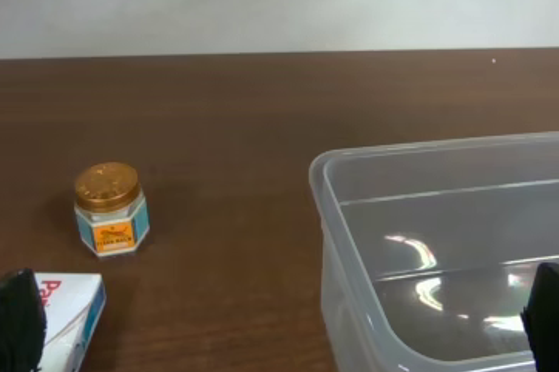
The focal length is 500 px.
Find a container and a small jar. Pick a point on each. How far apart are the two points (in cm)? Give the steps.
Container: at (448, 213), depth ≈ 29.6 cm
Small jar: at (111, 207), depth ≈ 30.5 cm
Difference across the image ≈ 20.2 cm
Depth difference = 30.5 - 29.6 = 0.9 cm
Distance = √(difference across the image² + depth difference²) = √(20.2² + 0.9²) = 20.2 cm
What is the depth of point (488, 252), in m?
0.319
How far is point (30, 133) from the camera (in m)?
0.447
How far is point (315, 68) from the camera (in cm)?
59.8
